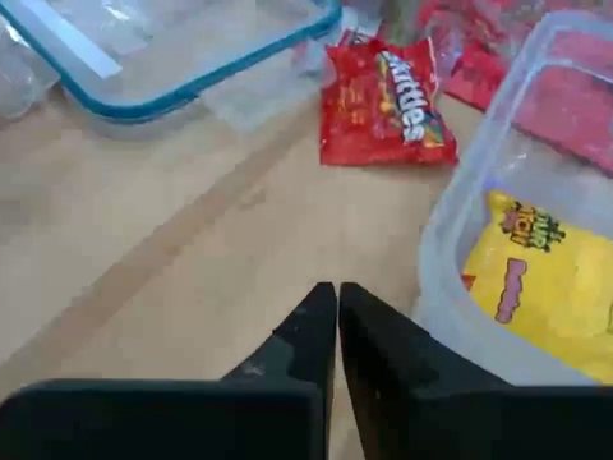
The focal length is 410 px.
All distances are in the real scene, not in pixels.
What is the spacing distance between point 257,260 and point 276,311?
2.5 centimetres

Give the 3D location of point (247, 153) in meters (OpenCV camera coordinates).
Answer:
(-0.031, -0.039, 0.212)

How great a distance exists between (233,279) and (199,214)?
36mm

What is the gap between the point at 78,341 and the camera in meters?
0.146

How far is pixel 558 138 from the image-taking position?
9.80 inches

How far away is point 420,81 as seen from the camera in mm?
231

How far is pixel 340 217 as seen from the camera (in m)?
0.200

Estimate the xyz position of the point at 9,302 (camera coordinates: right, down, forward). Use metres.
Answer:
(-0.112, 0.027, 0.150)

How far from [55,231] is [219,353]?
0.286 feet

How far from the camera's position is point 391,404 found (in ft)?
0.213

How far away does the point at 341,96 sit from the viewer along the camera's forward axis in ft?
0.772

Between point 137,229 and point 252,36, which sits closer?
point 137,229

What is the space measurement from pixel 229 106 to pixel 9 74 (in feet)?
0.387

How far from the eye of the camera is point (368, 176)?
0.217 metres

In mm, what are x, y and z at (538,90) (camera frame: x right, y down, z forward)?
(146, -88, 266)

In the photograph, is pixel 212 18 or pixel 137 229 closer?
pixel 137 229

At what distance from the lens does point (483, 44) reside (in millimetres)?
278

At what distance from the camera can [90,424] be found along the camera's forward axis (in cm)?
3.5

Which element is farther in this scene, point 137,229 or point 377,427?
point 137,229

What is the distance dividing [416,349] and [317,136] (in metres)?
0.173

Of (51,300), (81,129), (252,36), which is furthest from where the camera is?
(252,36)

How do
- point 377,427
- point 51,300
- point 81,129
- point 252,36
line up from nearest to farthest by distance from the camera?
point 377,427 < point 51,300 < point 81,129 < point 252,36

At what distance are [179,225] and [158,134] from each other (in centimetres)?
5.7
